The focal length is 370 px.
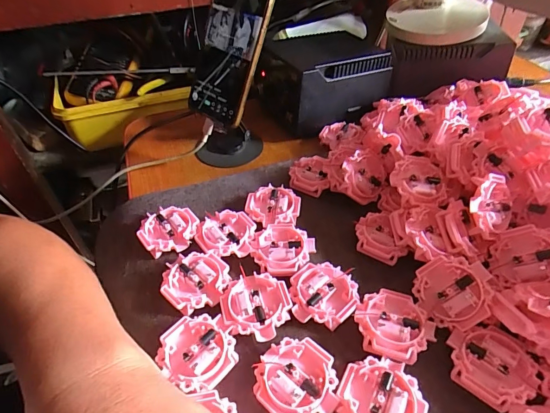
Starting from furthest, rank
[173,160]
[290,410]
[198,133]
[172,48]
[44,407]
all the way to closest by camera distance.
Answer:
[172,48], [198,133], [173,160], [290,410], [44,407]

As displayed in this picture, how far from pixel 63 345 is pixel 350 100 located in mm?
397

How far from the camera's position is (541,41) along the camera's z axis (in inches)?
32.76

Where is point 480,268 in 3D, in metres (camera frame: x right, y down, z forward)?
(0.151, 0.046, 0.269)

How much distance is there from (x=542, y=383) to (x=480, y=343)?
4.1 cm

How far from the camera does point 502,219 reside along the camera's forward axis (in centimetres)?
30.3

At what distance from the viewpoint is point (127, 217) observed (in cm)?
36.7

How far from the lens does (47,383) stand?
181 mm

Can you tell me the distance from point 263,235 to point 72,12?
0.34 meters

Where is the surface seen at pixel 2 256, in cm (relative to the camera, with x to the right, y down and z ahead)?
(-19.2, 3.5, 25.7)

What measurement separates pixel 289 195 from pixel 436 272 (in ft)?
0.49

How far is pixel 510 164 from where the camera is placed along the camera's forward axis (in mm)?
318

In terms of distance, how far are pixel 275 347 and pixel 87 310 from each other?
125 mm

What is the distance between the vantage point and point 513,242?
0.29 metres

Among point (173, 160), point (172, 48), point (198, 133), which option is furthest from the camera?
point (172, 48)

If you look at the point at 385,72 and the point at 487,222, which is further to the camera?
the point at 385,72

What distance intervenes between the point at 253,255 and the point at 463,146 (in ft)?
0.70

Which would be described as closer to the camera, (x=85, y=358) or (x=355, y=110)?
(x=85, y=358)

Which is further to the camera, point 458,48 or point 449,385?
point 458,48

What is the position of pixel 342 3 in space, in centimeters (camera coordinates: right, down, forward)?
(14.7, -44.1, 79.4)

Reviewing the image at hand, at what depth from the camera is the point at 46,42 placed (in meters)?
0.64

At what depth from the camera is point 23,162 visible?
508mm

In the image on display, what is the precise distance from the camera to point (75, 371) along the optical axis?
0.18 metres
